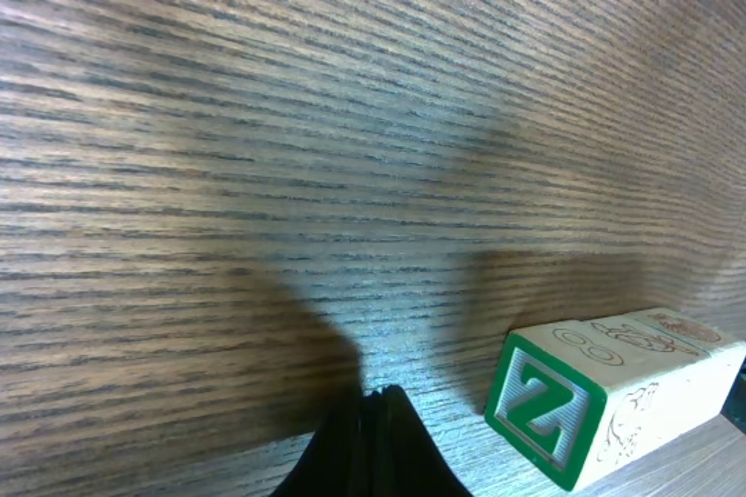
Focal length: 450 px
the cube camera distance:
10.5cm.
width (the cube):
4.2cm.
